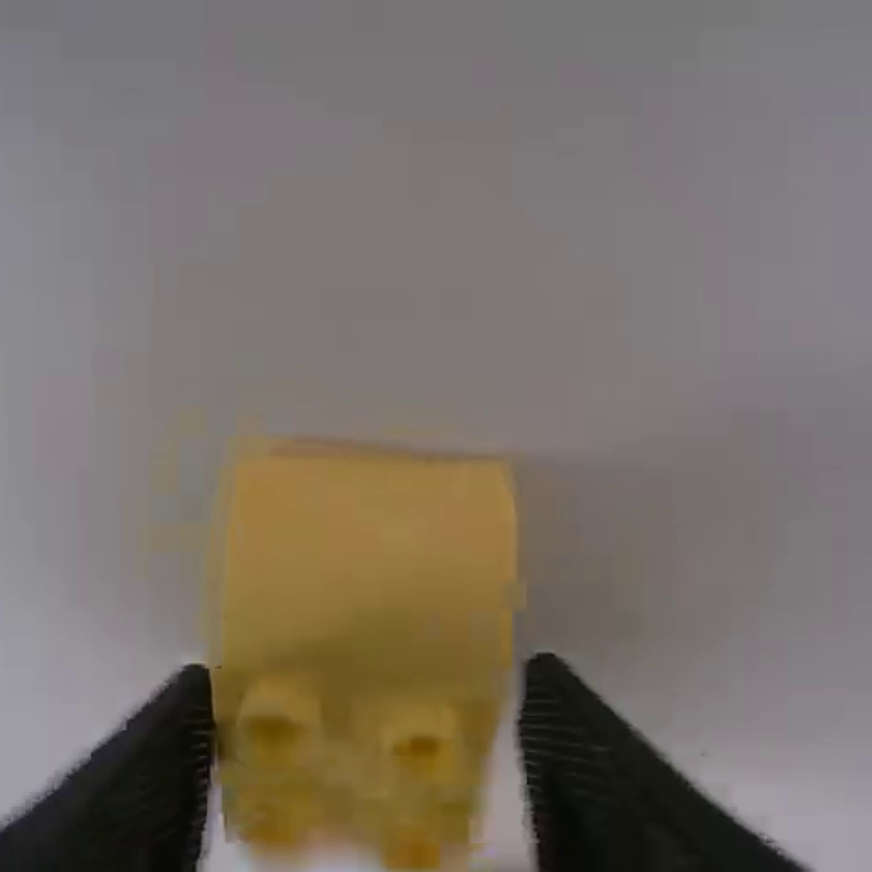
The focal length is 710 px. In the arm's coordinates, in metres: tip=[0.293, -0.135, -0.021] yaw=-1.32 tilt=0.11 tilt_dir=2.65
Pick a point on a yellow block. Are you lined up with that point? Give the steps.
Yellow block: at (369, 564)
Going straight down, the gripper lands at: (371, 700)
Error right in the picture ~ 0.000 m
Error up in the picture ~ 0.028 m
Picture right, in the arm's axes = (cos(yaw), sin(yaw)) = (cos(-1.32), sin(-1.32)) = (0.248, -0.969)
Picture up, in the arm's axes = (-sin(yaw), cos(yaw)) = (0.969, 0.248)
Move = error right * picture right + error up * picture up = 0.000 * (0.248, -0.969) + 0.028 * (0.969, 0.248) = (0.027, 0.007) m
New position = tip + move = (0.293, -0.135) + (0.027, 0.007) = (0.320, -0.128) m
Length of the move = sqrt(0.027**2 + 0.007**2) = 0.028 m
Lined up (within 0.02 m)? 0.028 >= 0.02, so no
